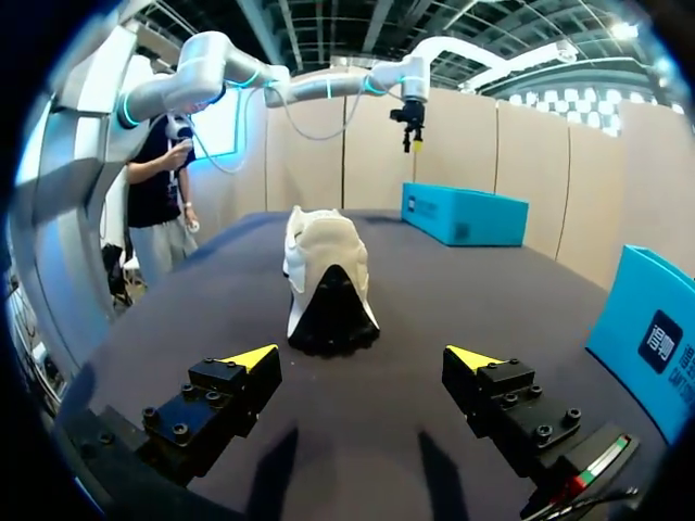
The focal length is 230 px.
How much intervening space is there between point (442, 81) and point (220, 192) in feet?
16.704

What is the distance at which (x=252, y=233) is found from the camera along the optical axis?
0.608 meters

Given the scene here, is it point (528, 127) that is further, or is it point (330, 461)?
point (528, 127)

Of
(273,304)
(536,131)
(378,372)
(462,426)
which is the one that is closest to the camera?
(462,426)

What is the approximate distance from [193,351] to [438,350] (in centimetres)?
25.6

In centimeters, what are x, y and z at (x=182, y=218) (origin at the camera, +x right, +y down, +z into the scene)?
(-96.0, -25.9, 92.5)

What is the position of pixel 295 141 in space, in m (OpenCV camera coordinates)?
(-0.560, -1.053, 1.656)

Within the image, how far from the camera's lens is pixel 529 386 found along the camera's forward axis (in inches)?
2.38

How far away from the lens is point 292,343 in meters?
0.208

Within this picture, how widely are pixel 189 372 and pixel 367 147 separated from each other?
6.204 ft

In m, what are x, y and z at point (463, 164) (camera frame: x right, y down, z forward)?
(0.919, -0.940, 1.799)

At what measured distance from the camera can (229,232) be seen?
625 mm

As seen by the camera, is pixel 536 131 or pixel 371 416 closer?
pixel 371 416

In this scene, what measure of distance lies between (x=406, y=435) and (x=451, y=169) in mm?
2137

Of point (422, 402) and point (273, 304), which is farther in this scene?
point (273, 304)

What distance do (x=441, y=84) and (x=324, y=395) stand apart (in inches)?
229.93

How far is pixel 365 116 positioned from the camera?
1.546m

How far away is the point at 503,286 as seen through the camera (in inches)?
13.61

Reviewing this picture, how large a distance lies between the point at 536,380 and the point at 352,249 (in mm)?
223

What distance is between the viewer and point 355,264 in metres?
0.197

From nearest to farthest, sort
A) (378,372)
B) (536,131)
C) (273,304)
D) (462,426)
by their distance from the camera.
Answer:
(462,426)
(378,372)
(273,304)
(536,131)

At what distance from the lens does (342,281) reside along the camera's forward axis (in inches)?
7.19

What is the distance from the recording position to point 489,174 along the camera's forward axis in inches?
69.81
